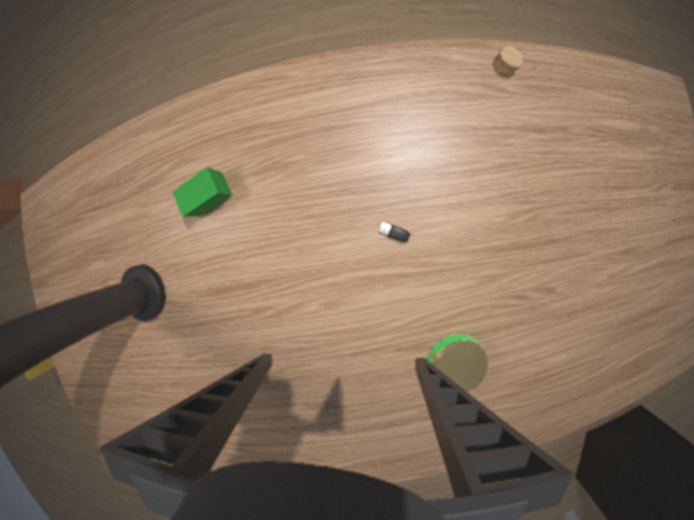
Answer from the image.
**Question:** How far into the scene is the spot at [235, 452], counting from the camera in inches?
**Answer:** Roughly 18.2in.

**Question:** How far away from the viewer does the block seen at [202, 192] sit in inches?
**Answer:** Somewhere near 14.4in.

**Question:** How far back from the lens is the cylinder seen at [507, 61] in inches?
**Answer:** Close to 13.2in.

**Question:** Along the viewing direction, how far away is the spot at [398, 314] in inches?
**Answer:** It's 16.5in away.

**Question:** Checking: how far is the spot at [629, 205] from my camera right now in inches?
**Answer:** Estimated at 14.8in.

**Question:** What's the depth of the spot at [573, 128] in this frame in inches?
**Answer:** 14.6in.

